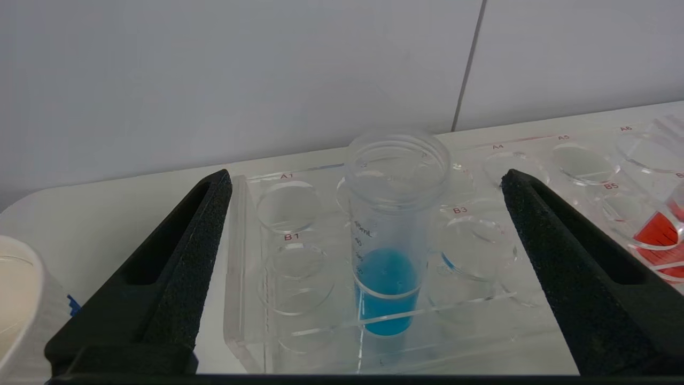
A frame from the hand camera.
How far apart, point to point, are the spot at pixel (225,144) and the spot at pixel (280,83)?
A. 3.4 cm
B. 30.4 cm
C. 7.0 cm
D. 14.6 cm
C
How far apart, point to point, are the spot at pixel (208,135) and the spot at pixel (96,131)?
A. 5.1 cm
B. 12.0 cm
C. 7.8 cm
C
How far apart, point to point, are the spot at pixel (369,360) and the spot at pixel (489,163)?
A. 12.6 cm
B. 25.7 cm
A
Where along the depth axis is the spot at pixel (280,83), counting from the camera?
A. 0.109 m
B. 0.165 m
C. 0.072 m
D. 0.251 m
D
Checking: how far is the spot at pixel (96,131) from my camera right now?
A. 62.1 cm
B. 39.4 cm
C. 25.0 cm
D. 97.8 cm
C
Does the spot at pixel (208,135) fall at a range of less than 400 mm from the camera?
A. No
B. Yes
B
